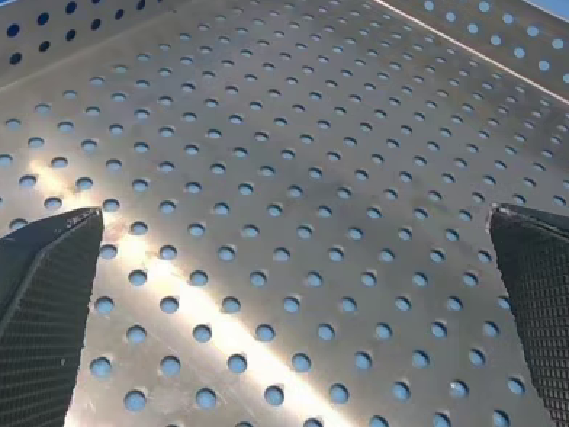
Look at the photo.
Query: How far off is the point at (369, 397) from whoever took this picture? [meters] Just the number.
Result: 0.206
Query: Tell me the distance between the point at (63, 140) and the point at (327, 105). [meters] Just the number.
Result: 0.134
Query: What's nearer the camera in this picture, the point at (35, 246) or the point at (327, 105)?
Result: point at (35, 246)
